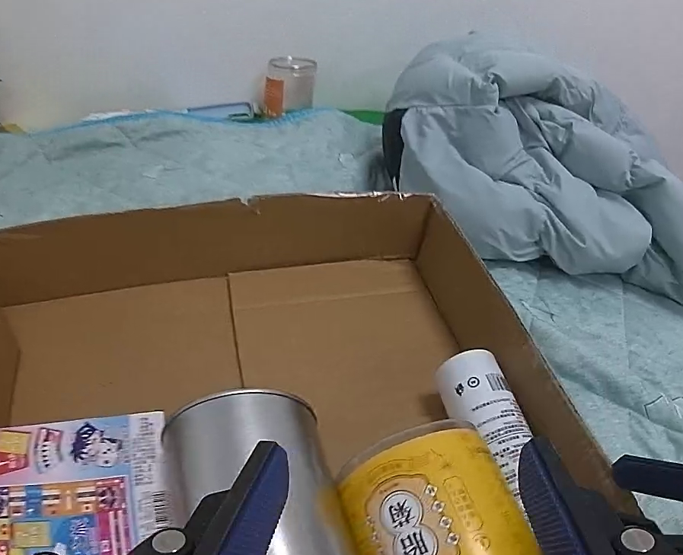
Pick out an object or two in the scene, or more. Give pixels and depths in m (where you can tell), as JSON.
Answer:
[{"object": "small glass jar", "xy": [292, 84]}, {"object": "crumpled light-blue padded jacket", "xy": [555, 192], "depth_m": 0.484}, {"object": "pale teal quilted blanket", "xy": [646, 345], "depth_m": 0.450}]

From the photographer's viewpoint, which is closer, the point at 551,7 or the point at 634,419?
the point at 634,419

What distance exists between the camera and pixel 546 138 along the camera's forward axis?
1.660 feet

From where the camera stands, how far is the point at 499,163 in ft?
1.640

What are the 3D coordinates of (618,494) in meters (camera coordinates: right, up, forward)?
(0.163, -0.128, 0.222)

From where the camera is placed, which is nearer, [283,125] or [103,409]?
[103,409]

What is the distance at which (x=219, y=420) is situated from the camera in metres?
0.222

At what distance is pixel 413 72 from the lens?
24.11 inches

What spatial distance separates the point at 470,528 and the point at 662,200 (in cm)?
47.9

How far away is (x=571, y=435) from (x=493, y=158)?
13.12 inches

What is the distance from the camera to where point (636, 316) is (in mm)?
490

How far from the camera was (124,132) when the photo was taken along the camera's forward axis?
0.717m

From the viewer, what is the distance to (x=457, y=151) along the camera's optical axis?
518 millimetres

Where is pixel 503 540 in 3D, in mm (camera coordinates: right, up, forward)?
(72, -120, 182)

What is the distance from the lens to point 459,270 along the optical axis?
16.30 inches

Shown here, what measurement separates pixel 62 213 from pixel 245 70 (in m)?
0.456

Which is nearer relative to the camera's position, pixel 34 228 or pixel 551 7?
pixel 34 228

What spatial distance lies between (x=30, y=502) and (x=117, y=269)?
236mm
